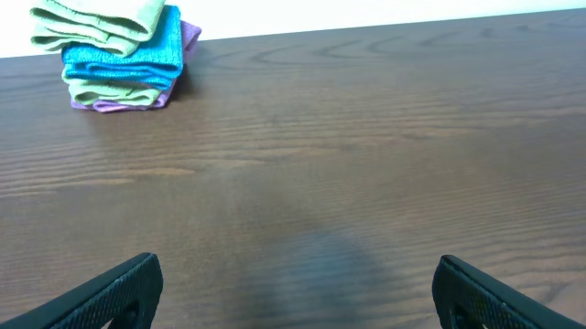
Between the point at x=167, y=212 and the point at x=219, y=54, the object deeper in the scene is the point at x=219, y=54.
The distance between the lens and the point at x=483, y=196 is 28.8 cm.
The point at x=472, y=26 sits 60.1 cm from the camera.
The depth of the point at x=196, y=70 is 47.0 cm.
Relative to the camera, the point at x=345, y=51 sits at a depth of 51.7 cm.
